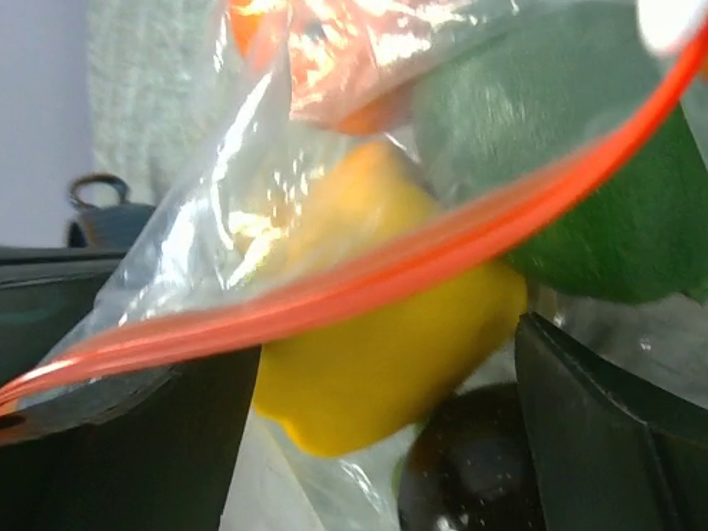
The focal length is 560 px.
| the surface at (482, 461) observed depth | 141 mm |
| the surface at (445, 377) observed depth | 157 mm |
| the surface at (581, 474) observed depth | 92 mm |
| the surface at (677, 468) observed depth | 58 mm |
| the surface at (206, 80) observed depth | 345 mm |
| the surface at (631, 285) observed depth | 121 mm |
